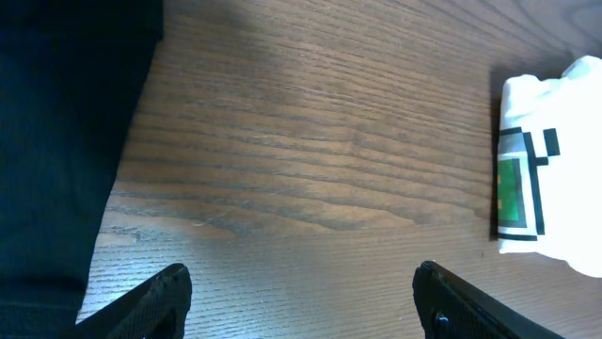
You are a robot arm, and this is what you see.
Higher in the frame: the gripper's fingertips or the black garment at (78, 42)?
The black garment at (78, 42)
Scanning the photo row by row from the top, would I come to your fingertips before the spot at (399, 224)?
No
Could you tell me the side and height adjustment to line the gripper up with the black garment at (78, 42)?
Left 123 mm, then up 62 mm
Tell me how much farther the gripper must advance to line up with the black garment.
109 mm
